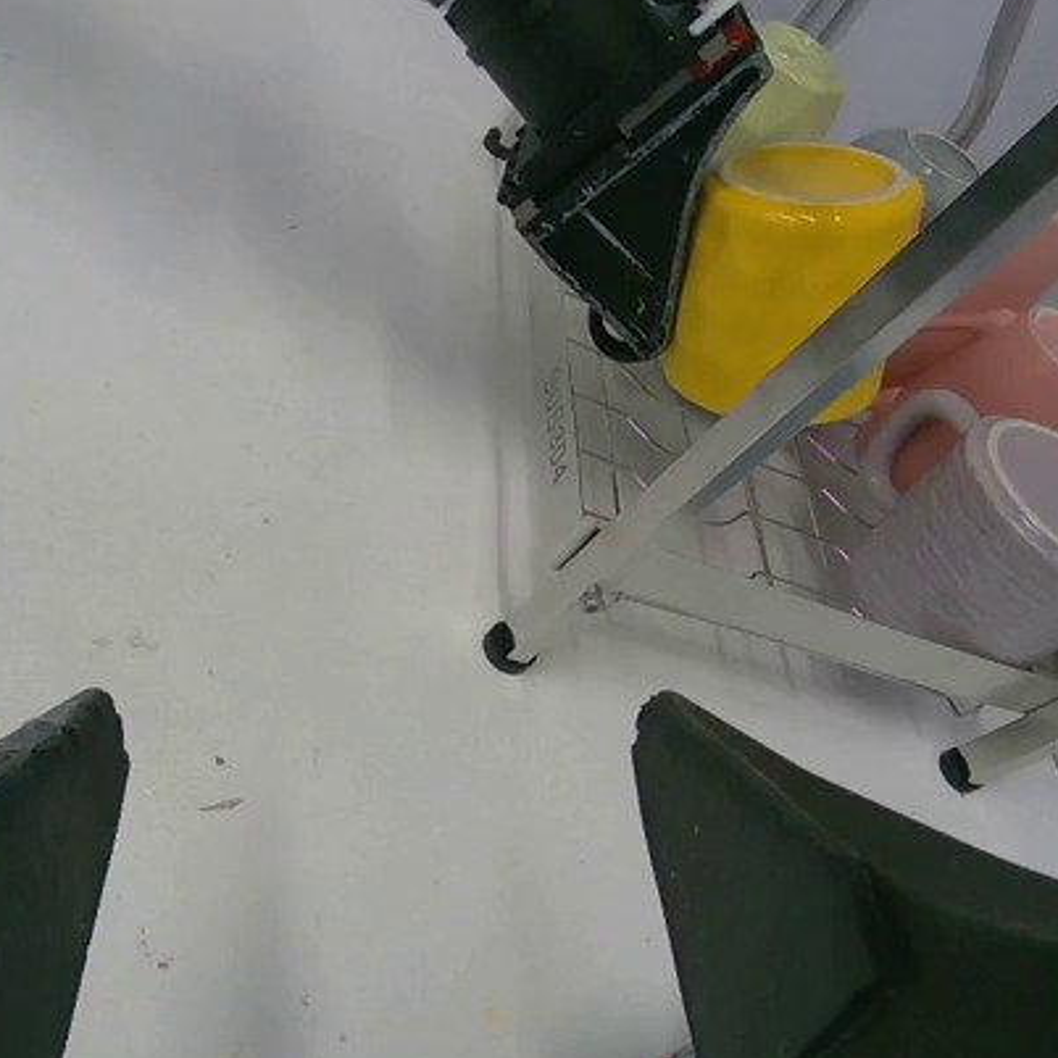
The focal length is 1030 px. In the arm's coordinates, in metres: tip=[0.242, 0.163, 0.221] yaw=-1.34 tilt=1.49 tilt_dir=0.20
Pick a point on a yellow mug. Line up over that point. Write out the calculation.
Yellow mug: at (804, 219)
Going straight down, the gripper lands at: (118, 1011)
Error right in the picture ≈ 0.168 m
Error up in the picture ≈ 0.241 m
Picture right, in the arm's axes = (cos(yaw), sin(yaw)) = (cos(-1.34), sin(-1.34)) = (0.229, -0.973)
Picture up, in the arm's axes = (-sin(yaw), cos(yaw)) = (0.973, 0.229)
Move = error right × picture right + error up × picture up = 0.168 × (0.229, -0.973) + 0.241 × (0.973, 0.229) = (0.273, -0.108) m
Target = tip + move = (0.242, 0.163) + (0.273, -0.108) = (0.515, 0.055) m
Distance to move = √(0.273² + (-0.108)²) = 0.294 m
Lined up before the move (within 0.02 m)? 0.294 ≥ 0.02, so no
